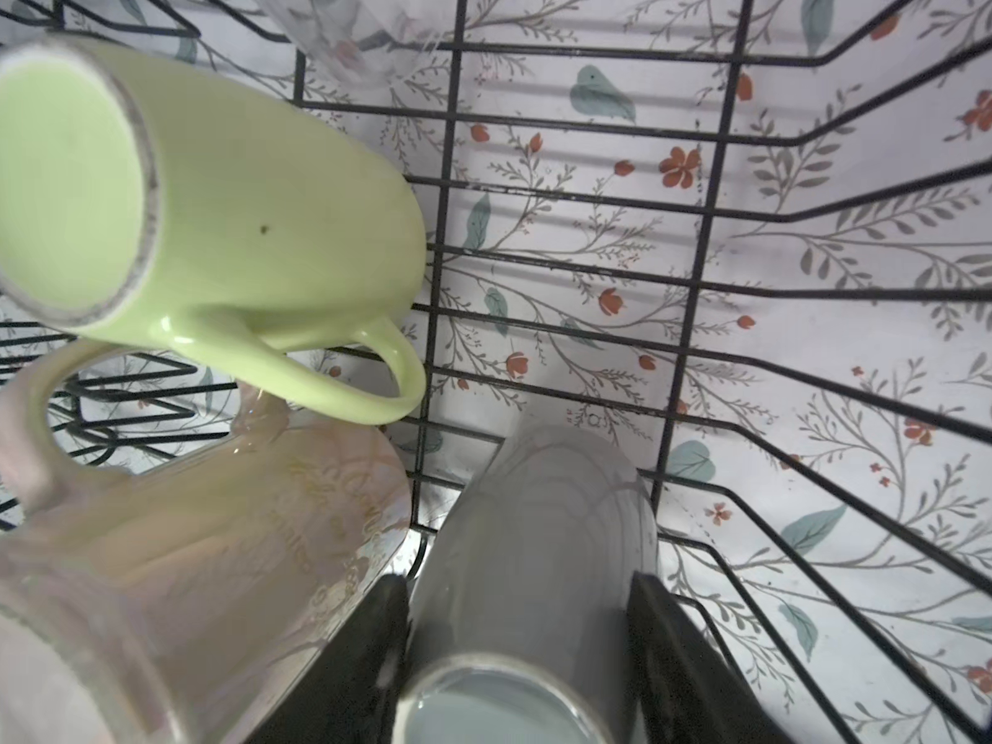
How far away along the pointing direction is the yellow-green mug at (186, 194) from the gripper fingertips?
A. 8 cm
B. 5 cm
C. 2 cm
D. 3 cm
D.
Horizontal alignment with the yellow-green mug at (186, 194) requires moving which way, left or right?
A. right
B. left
B.
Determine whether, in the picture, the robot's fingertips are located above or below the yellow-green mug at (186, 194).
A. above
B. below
B.
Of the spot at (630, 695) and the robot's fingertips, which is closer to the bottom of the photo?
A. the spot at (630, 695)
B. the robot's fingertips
A.
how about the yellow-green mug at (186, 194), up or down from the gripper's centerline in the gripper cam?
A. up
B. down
A.
